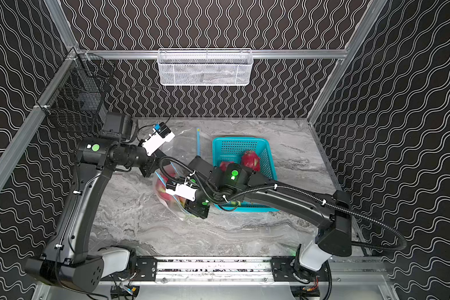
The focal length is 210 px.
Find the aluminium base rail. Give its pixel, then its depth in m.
(187, 271), 0.771 m
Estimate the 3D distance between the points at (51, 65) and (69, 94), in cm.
15.5
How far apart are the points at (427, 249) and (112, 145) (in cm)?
89.8
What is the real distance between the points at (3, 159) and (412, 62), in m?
1.232
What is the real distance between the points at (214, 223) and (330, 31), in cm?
92.5
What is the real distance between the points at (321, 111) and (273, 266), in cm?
84.7
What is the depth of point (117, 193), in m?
0.946
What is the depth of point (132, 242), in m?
0.827
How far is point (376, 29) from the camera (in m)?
0.820
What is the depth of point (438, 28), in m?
0.591
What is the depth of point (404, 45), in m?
0.700
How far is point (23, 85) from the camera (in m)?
0.669
